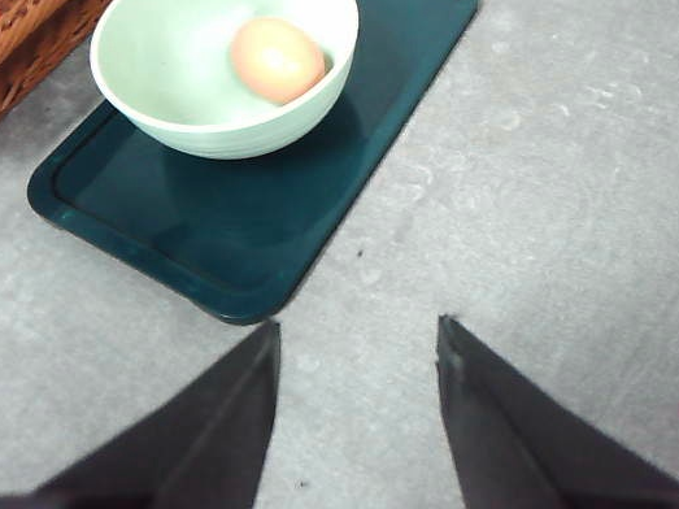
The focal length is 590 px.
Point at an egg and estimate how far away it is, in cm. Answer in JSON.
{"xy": [274, 57], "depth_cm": 30.6}
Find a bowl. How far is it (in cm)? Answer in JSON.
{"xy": [161, 68], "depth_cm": 33.0}
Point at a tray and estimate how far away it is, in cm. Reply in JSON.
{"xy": [231, 233], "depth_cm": 30.1}
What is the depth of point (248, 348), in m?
0.109
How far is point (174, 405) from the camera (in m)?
0.088
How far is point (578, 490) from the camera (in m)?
0.067
